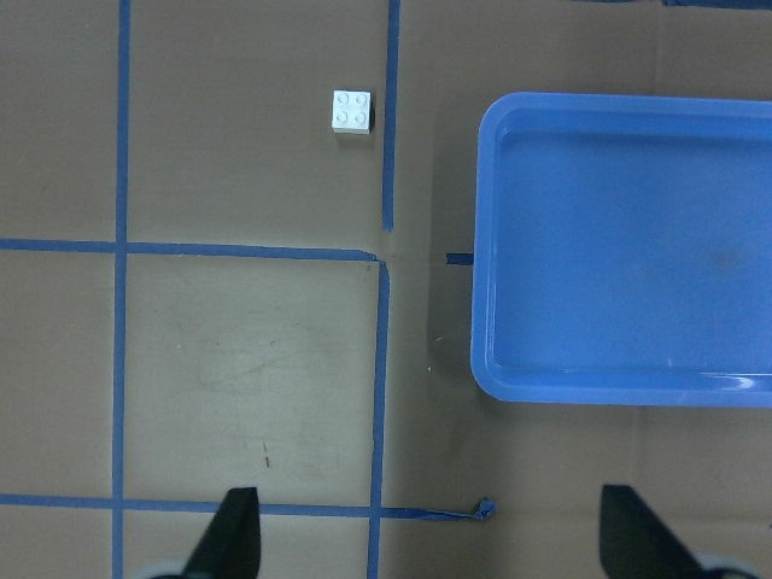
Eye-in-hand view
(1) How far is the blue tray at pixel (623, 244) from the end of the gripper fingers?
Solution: That's about 0.416 m.
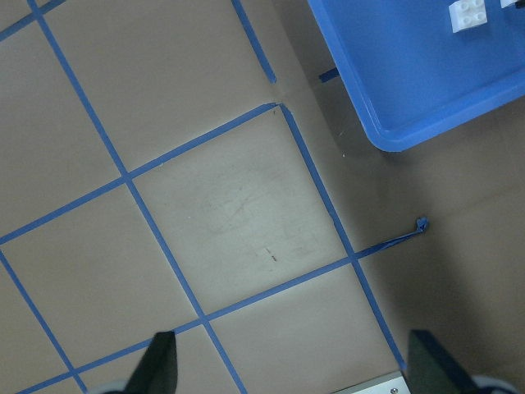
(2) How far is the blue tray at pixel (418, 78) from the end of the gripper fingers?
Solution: That's about 0.422 m.
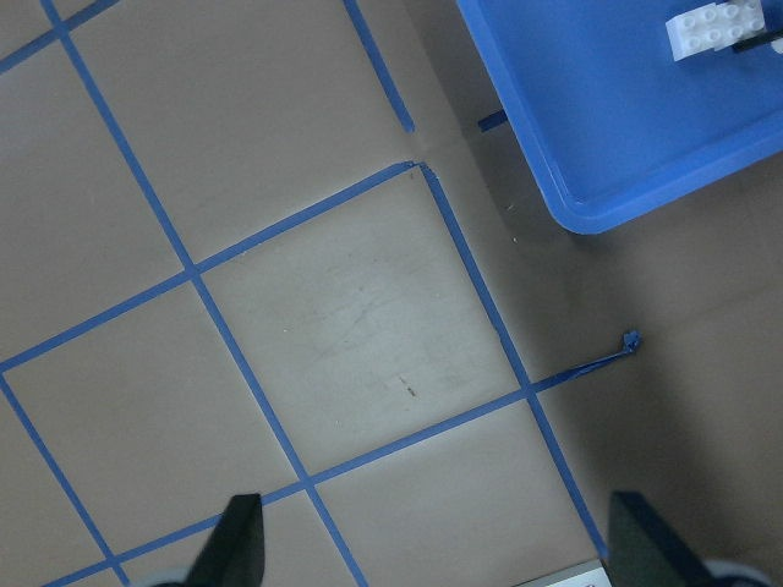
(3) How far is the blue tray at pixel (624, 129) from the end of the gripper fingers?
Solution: That's about 0.421 m.
